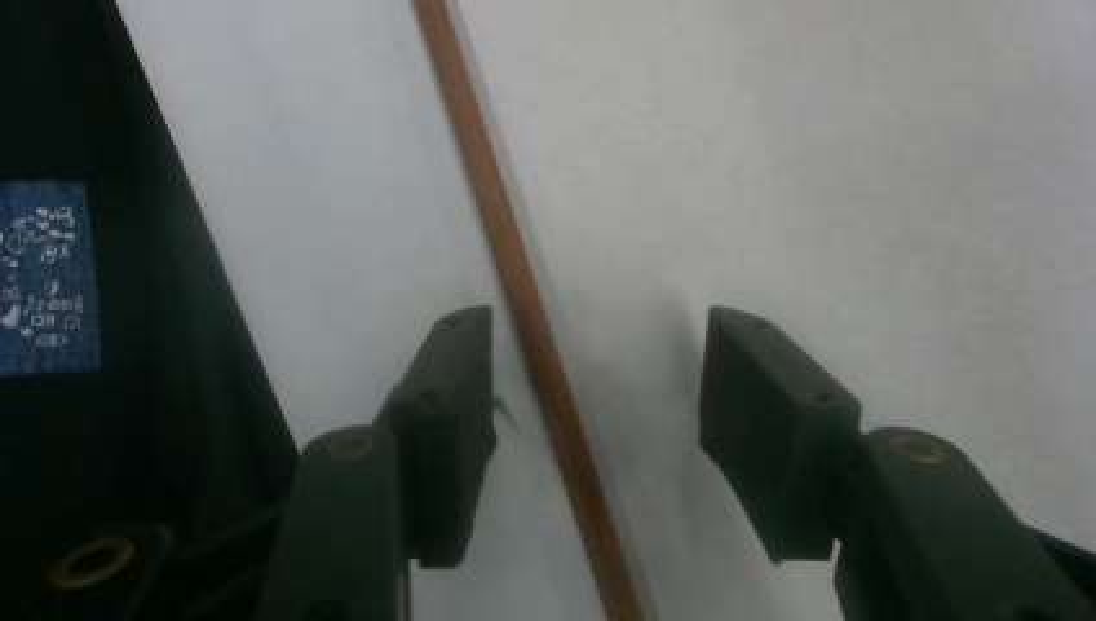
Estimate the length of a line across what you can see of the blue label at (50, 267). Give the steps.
Real size ≈ 5.0 cm
Edge pixels: (50, 182), (50, 373)
Size in the image = 373 − 182 = 191 px
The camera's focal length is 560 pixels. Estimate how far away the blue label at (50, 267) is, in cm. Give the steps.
Depth = focal length × real size / size in the image = 560 × 5.0 / 191 = 14.7 cm
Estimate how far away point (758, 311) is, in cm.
11.7
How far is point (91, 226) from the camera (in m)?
0.149
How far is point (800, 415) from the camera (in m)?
0.065
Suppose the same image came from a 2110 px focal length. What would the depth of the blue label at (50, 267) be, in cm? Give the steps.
Depth = focal length × real size / size in the image = 2110 × 5.0 / 191 = 55.2 cm
